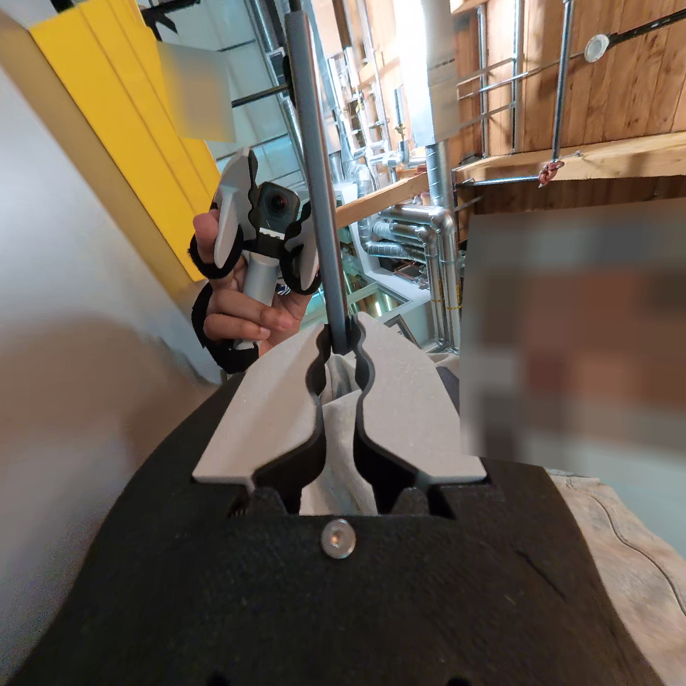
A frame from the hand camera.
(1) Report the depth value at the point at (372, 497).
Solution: 0.28 m
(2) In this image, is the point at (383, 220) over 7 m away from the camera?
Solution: No
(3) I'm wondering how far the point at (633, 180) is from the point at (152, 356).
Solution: 3.08 m
